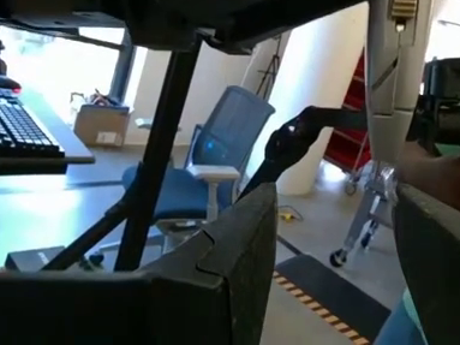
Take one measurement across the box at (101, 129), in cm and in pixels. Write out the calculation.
Actual size ~ 34.3 cm
Edge pixels: (101, 106), (101, 146)
Size in pixels = 146 - 106 = 40 px
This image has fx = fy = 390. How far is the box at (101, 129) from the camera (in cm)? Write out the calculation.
Depth = focal length * actual size / size in pixels = 390 * 34.3 / 40 = 334.4 cm
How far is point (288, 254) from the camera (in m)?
2.63
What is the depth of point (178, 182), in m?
2.02
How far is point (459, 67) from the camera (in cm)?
36.6
